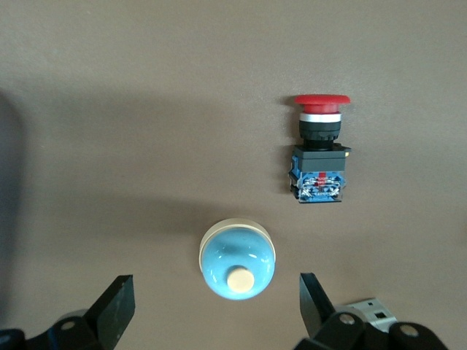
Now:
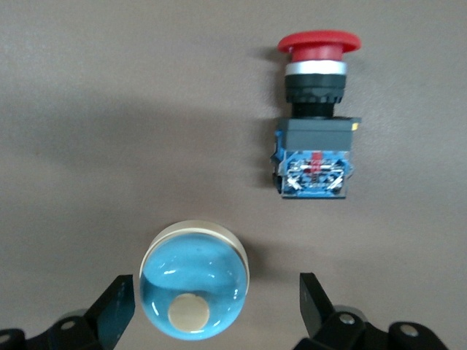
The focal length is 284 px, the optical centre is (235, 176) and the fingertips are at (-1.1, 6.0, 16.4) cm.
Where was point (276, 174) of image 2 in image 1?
[293, 186]
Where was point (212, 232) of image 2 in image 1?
[249, 226]
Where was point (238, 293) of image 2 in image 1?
[270, 266]
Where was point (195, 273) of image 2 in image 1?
[242, 254]
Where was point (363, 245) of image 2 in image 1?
[354, 231]
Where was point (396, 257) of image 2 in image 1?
[378, 237]
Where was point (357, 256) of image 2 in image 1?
[350, 238]
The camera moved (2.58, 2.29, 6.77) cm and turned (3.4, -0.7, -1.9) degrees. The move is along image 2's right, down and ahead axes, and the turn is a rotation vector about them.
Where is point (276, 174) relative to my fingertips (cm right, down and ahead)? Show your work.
Match in image 1: (293, 186)
Lens distortion: small
With the camera's turn undone = (293, 186) rotated by (-3.4, 0.7, 1.9) degrees = (296, 205)
Disparity in y = 205 - 174 = 31 px
Pixels from centre = 205 - 176 = 29 px
Depth = (focal length × move down - pixels from centre × move ahead) / disparity = (284 × 2.29 - 29 × 6.77) / 31 = (650.36 - 196.33) / 31 = 454.03 / 31 = 14.6 cm
Right of the camera = (x - centre x) × depth / focal length = (276 - 235) × 14.6 / 284 = 2.1 cm
Down from the camera = (y - centre y) × depth / focal length = (174 - 176) × 14.6 / 284 = -0.1 cm
Offset = (right, down, depth) - fingertips = (2.1, -0.1, 14.6) - (-1.1, 6.0, 16.4) = (3.2, -6.1, -1.8) cm
Is that point where the fingertips would close? no
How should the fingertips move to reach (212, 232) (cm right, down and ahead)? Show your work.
Match in image 1: (249, 226)
Lens distortion: small
With the camera's turn undone = (249, 226) rotated by (-3.4, 0.7, 1.9) degrees = (251, 244)
Disparity in x = 251 - 212 = 39 px
Pixels from centre = 251 - 235 = 16 px
Depth = (focal length × move right - pixels from centre × move ahead) / disparity = (284 × 2.58 - 16 × 6.77) / 39 = (732.72 - 108.32) / 39 = 624.4 / 39 = 16.0 cm
Right of the camera = (x - centre x) × depth / focal length = (212 - 235) × 16.0 / 284 = -1.3 cm
Down from the camera = (y - centre y) × depth / focal length = (232 - 176) × 16.0 / 284 = 3.2 cm
Offset = (right, down, depth) - fingertips = (-1.3, 3.2, 16.0) - (-1.1, 6.0, 16.4) = (-0.2, -2.8, -0.4) cm
Is that point where the fingertips would close? no
